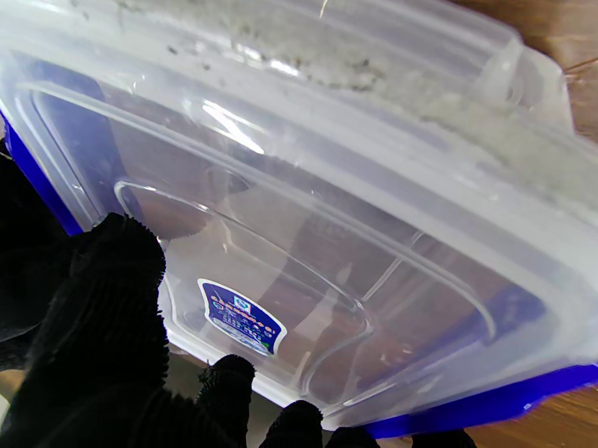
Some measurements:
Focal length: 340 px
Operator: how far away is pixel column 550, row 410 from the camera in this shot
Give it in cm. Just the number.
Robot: 21.6
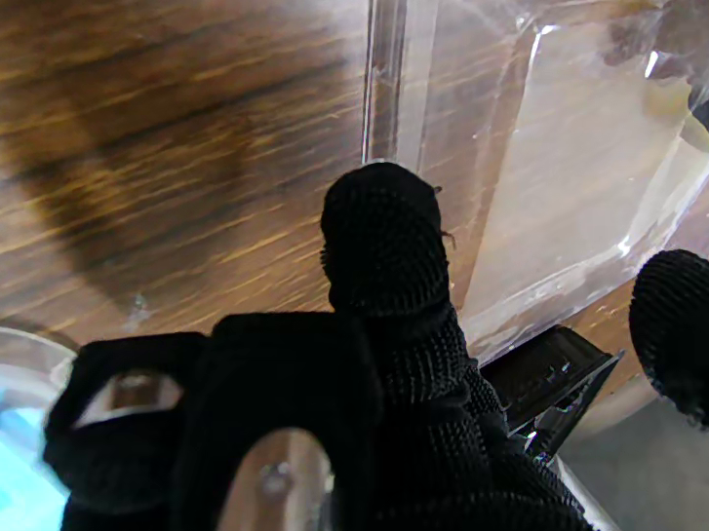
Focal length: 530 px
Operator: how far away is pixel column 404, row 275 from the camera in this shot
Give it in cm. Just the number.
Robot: 7.2
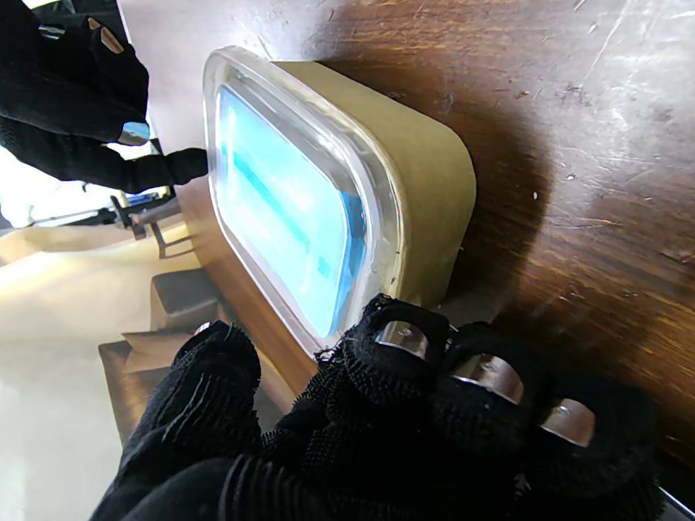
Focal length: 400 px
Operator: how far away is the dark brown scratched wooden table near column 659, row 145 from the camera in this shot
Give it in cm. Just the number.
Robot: 10.3
